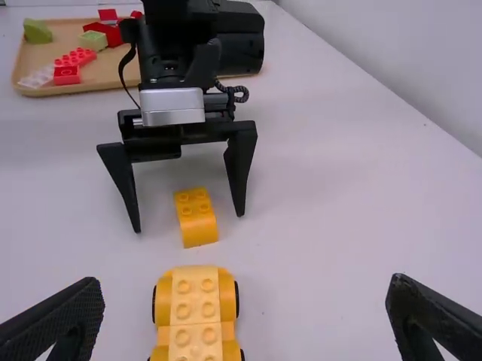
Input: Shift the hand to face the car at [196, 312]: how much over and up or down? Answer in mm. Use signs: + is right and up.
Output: [-30, -84]
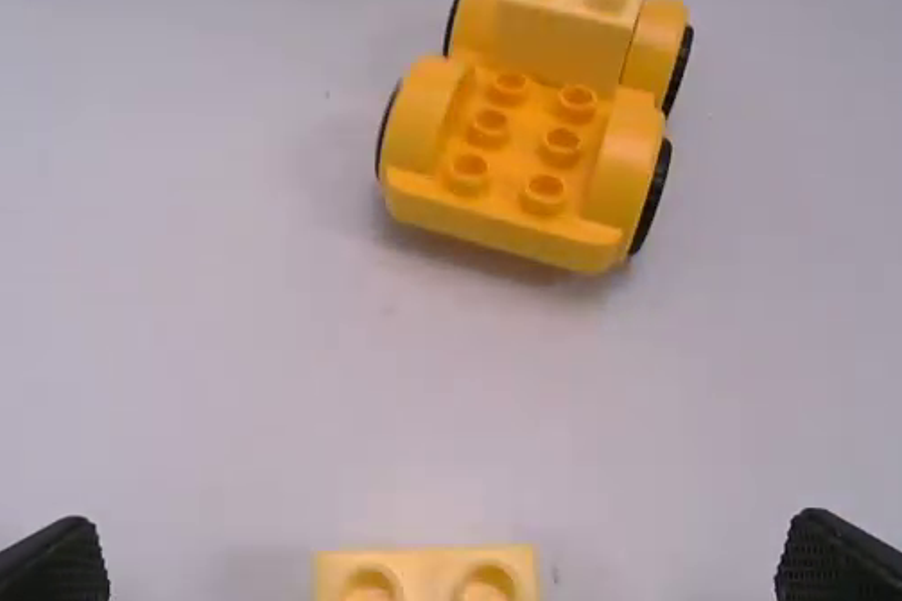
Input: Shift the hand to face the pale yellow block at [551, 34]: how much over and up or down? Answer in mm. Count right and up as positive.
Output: [+26, +56]
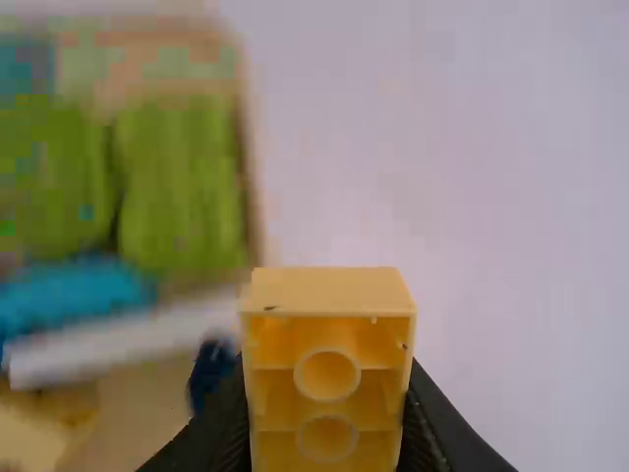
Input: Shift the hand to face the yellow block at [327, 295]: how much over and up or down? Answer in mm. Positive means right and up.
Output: [+0, +30]
